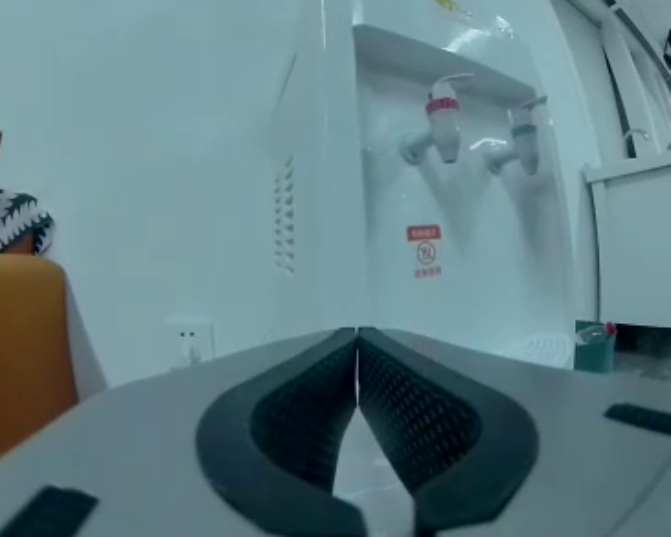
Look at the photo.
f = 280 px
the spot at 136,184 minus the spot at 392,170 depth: 226 millimetres.
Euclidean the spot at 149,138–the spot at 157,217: 157 millimetres.
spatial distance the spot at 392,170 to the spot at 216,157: 402 millimetres.
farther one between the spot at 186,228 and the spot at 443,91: The spot at 186,228.
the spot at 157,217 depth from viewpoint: 459 millimetres.
